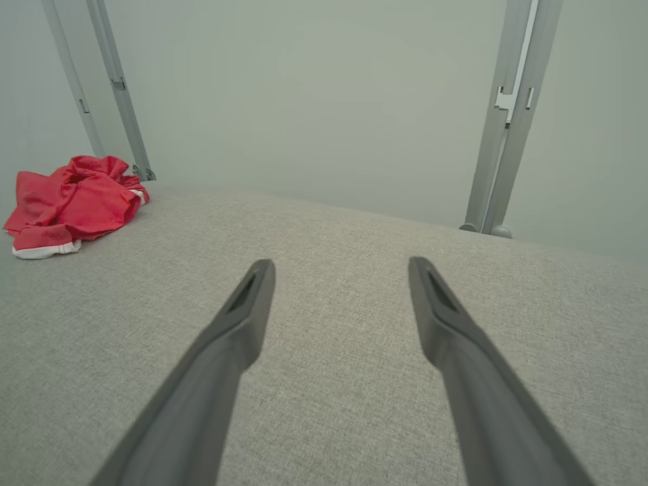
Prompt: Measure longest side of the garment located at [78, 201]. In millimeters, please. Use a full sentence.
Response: Based on the photo, the length of the garment located at [78, 201] is estimated at 205 mm.

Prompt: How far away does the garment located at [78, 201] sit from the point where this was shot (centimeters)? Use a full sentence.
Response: The garment located at [78, 201] has a depth from the camera of 42.7 cm.

